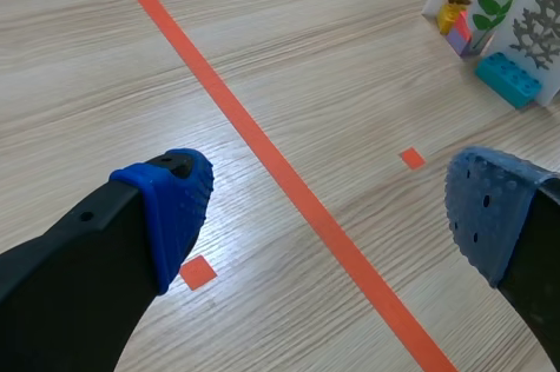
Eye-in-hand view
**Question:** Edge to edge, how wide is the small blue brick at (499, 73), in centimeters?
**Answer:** Roughly 3.5 cm.

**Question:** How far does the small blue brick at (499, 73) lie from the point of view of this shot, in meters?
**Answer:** I'd say 0.504 m.

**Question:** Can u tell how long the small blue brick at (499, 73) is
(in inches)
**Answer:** Best guess, 2.6 in.

